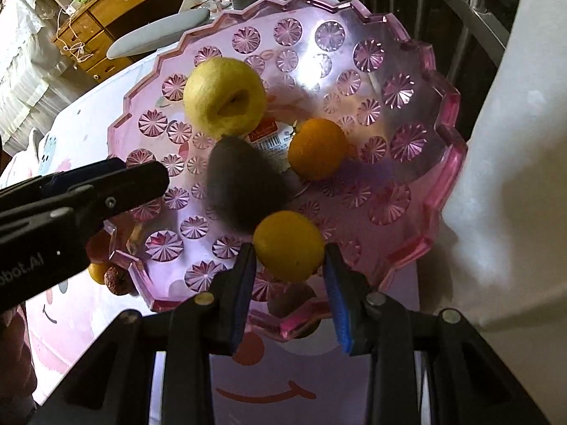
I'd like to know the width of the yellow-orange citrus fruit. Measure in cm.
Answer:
3.0 cm
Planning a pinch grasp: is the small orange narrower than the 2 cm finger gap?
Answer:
No
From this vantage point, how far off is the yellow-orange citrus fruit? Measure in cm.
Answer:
10.8 cm
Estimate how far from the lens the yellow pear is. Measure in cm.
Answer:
17.9 cm
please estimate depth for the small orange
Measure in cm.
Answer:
17.0 cm
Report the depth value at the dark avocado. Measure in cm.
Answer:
15.5 cm
